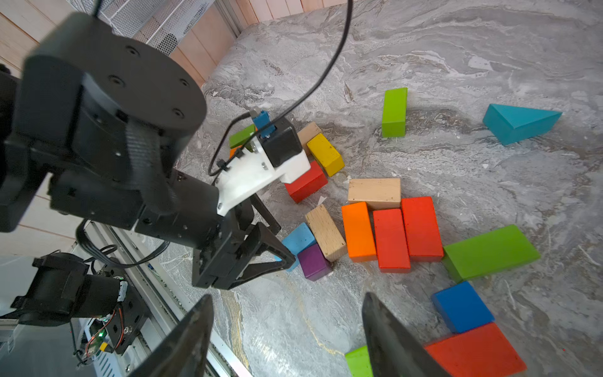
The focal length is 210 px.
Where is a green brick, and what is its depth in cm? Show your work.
Position in the image: (393, 112)
Endpoints: (393, 137), (395, 89)
Apparent span = √((395 - 393)² + (137 - 89)²) = 48 px
Actual span ≈ 6.8 cm
Depth = focal length · actual span / apparent span = 210 · 6.8 / 48 = 29.8 cm
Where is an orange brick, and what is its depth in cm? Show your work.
Position in the image: (357, 231)
Endpoints: (345, 235), (372, 230)
Apparent span = √((372 - 345)² + (235 - 230)²) = 27 px
Actual span ≈ 3.0 cm
Depth = focal length · actual span / apparent span = 210 · 3.0 / 27 = 23.3 cm
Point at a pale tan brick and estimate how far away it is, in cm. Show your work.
Position in the image: (373, 193)
Endpoints: (348, 194), (400, 193)
Apparent span = √((400 - 348)² + (194 - 193)²) = 52 px
Actual span ≈ 6.0 cm
Depth = focal length · actual span / apparent span = 210 · 6.0 / 52 = 24.2 cm
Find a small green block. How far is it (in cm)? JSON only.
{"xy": [357, 363], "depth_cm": 19.5}
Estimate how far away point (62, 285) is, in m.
0.299
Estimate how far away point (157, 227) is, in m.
0.167
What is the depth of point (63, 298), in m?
0.297
